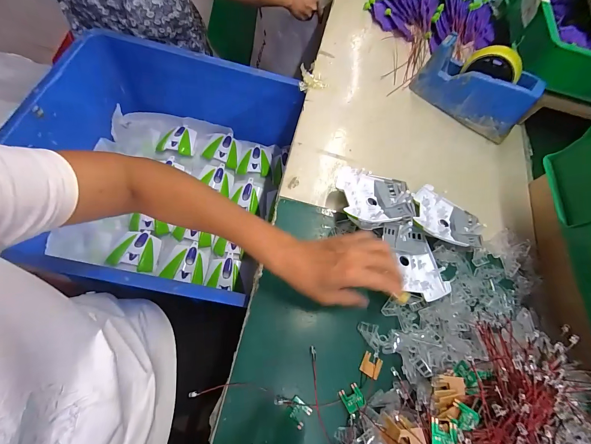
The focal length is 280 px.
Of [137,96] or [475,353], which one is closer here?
[475,353]

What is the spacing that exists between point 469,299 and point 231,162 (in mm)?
638

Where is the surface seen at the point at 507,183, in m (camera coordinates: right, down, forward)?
(0.410, -0.074, 0.538)

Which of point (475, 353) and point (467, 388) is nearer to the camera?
point (467, 388)

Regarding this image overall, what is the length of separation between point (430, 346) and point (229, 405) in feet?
0.844

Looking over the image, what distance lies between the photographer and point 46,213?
0.785 ft

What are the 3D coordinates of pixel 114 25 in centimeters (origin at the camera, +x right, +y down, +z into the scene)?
(-37.9, -41.1, 58.4)

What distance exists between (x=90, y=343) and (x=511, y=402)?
1.542ft

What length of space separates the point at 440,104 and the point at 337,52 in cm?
23.5

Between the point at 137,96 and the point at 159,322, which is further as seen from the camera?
the point at 137,96

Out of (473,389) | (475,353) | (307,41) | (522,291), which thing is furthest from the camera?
(307,41)

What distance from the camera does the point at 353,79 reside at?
557mm

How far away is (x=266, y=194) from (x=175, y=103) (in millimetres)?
322

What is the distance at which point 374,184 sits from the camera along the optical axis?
0.447 m

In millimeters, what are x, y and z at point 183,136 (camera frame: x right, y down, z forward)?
(-297, -224, 734)

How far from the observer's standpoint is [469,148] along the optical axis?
1.767ft

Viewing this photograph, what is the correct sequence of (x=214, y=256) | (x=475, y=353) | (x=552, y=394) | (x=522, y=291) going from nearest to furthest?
(x=552, y=394) → (x=475, y=353) → (x=522, y=291) → (x=214, y=256)

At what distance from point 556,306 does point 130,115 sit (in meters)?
0.968

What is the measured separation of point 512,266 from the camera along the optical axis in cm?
43.6

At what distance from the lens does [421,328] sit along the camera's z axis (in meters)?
0.368

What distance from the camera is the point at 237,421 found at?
322 mm

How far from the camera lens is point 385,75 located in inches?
22.47

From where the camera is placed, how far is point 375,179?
1.479ft
